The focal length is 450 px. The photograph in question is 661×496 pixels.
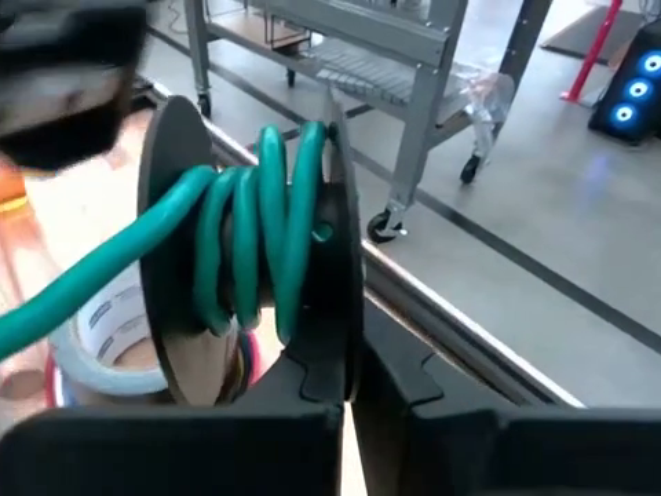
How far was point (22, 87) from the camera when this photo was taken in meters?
0.098

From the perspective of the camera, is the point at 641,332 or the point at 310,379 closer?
the point at 310,379

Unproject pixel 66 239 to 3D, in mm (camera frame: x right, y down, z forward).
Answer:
(-243, -8, 393)

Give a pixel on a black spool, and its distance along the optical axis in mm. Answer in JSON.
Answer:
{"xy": [170, 181], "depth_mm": 98}

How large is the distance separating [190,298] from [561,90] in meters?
3.088

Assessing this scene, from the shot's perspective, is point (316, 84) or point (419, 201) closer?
point (419, 201)

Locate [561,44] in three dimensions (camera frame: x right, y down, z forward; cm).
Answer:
(158.1, -140.0, 316.9)

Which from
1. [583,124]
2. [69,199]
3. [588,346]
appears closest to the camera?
[69,199]

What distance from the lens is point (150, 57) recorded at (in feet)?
8.827

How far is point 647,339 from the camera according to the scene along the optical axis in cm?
139.5

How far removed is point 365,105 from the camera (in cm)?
239.1

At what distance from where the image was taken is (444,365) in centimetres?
7.1

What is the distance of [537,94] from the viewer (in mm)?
2635

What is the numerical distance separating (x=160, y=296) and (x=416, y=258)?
150.6 centimetres

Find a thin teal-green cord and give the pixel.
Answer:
(260,207)

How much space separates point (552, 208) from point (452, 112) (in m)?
0.720

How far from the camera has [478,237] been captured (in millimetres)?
1668

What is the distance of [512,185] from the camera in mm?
1937

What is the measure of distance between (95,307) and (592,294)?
1602mm
